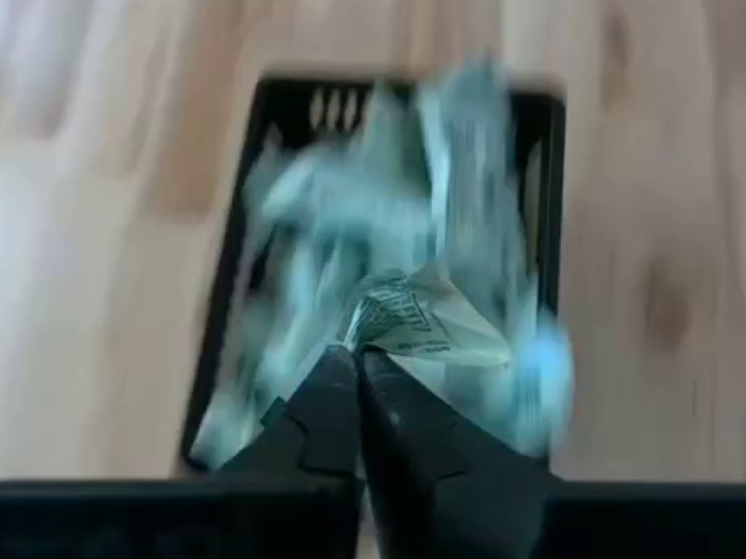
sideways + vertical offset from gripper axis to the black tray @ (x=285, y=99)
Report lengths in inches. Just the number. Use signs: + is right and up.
[-0.8, 2.2]
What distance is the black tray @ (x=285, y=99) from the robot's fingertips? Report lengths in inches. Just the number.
5.4
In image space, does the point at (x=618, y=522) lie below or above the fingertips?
below
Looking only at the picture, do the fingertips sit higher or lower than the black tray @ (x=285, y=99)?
lower
